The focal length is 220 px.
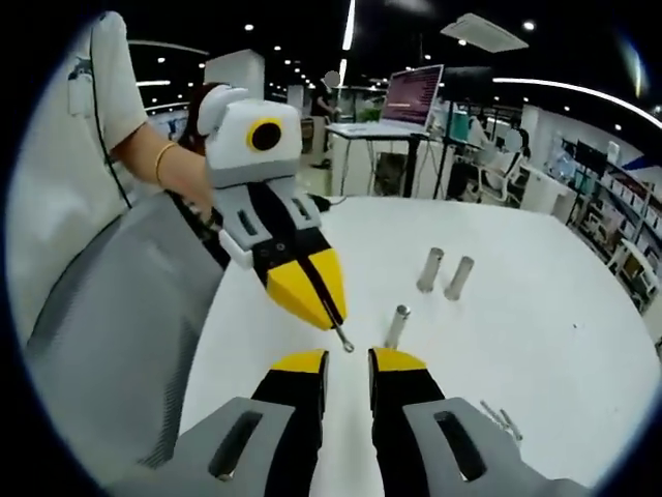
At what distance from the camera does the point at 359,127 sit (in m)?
0.605

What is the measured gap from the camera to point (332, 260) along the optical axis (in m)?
0.144

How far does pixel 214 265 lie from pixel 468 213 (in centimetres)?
59.4

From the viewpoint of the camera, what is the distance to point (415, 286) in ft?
0.981

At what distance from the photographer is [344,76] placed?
4.076 meters

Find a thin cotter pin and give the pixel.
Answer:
(340, 335)

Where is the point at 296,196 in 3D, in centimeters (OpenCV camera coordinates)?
(-3.7, -4.5, 17.0)

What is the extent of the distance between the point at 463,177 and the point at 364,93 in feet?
12.720

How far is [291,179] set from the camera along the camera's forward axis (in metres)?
0.177

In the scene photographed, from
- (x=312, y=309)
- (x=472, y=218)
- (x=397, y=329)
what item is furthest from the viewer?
(x=472, y=218)

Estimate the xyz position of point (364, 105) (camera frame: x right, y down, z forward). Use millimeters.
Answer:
(518, -3480, 4326)

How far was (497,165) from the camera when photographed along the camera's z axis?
168.7cm

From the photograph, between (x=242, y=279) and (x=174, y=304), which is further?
(x=242, y=279)

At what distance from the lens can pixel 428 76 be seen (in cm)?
47.1

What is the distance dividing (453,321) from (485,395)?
4.28 inches

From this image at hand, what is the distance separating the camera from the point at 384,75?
3910mm

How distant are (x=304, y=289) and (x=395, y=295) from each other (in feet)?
0.620

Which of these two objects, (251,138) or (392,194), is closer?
(251,138)
